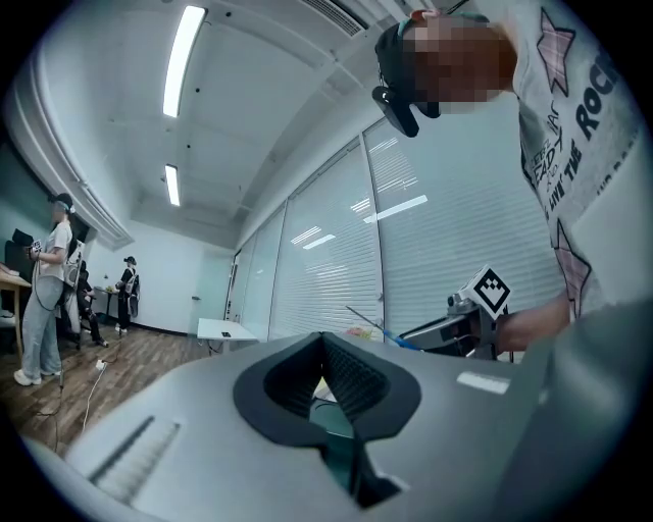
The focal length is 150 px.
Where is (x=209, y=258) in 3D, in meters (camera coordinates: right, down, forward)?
(-3.122, -0.013, 3.616)

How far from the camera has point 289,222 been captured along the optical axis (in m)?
1.586

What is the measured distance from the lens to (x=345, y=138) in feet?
3.821

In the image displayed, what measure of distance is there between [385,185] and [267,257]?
1.531 m

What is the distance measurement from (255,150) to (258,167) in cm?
38.8

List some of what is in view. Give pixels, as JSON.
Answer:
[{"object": "green box", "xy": [332, 413]}, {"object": "scissors", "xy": [385, 332]}]

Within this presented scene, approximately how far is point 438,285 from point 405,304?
140mm

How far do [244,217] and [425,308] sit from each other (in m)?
4.847

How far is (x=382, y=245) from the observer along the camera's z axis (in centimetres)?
68.5

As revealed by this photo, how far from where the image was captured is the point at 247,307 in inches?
79.29

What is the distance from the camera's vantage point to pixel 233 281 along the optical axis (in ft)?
12.586

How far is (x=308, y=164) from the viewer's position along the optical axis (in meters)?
1.593

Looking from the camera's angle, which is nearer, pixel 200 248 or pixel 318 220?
pixel 318 220

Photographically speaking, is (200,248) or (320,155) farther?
(200,248)

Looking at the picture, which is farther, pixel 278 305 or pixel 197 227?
pixel 197 227

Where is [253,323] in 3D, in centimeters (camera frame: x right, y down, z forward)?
(-86.0, 78.2, 168.3)

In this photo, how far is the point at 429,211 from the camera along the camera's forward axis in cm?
55.5

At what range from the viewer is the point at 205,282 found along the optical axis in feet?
11.336
